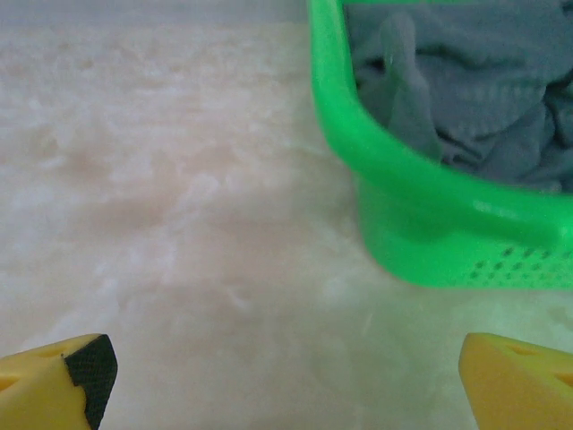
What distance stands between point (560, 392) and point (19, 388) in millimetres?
98

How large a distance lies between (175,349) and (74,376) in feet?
0.265

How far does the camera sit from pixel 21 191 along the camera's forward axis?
0.697 feet

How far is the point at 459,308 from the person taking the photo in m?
0.171

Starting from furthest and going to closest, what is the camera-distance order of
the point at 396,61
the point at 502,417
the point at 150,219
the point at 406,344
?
1. the point at 150,219
2. the point at 406,344
3. the point at 396,61
4. the point at 502,417

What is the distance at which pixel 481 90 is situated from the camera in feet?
0.660

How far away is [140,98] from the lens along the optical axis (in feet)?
0.917

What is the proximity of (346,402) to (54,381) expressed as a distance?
11.0cm

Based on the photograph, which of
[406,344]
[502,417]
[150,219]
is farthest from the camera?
[150,219]

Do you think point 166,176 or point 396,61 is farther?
point 166,176

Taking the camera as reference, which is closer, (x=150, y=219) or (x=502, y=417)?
(x=502, y=417)

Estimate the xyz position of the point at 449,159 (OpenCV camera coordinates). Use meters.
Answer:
(0.086, -0.031, 0.185)

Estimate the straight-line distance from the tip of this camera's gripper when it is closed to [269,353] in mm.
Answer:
67

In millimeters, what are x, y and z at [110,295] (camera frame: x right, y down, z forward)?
(-86, 37, 171)

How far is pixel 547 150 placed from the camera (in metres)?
0.212

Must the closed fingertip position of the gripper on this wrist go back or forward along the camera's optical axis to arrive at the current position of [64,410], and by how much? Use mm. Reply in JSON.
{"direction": "back", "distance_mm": 19}

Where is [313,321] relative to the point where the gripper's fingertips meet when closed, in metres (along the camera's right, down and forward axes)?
(0.012, 0.013, 0.072)

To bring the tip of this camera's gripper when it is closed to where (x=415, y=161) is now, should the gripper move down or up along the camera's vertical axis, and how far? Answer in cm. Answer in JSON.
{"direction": "up", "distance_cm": 5.1}

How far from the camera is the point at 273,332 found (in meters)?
0.161

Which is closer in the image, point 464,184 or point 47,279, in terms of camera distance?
point 464,184

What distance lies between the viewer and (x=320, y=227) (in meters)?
0.201

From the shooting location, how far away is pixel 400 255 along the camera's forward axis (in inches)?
6.16

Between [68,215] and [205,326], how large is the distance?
0.361ft

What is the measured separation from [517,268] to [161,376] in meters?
0.153

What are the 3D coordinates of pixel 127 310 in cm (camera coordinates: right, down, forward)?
(-7.5, 4.3, 16.6)

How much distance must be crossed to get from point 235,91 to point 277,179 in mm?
108

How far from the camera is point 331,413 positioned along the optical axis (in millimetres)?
141
